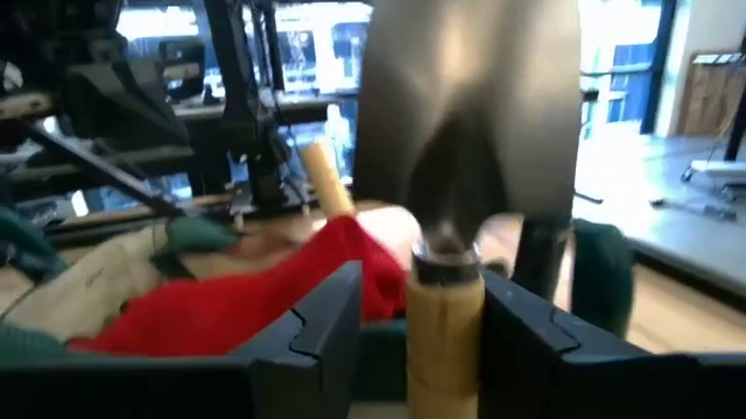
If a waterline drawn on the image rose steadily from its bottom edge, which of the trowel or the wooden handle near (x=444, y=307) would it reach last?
The trowel.
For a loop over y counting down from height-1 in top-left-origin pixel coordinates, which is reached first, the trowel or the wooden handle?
The wooden handle.
